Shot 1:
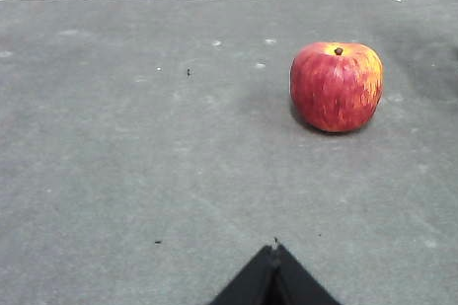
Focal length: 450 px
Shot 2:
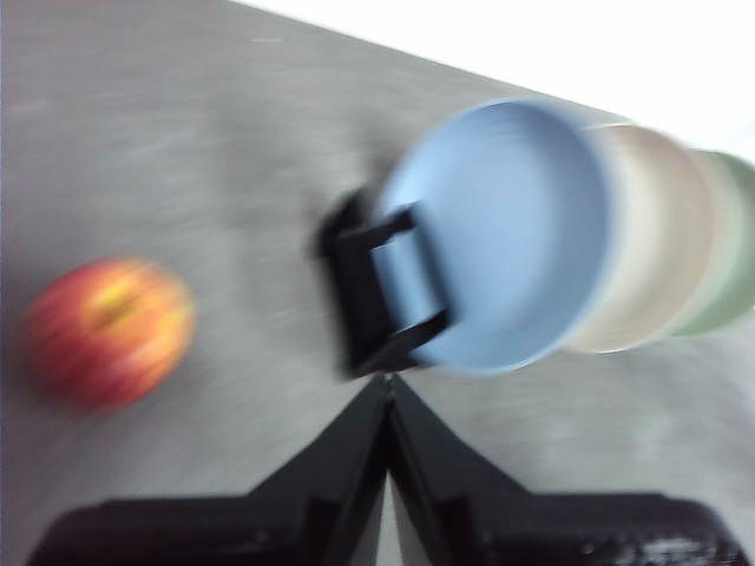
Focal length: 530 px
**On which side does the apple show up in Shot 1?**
right

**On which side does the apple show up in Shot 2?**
left

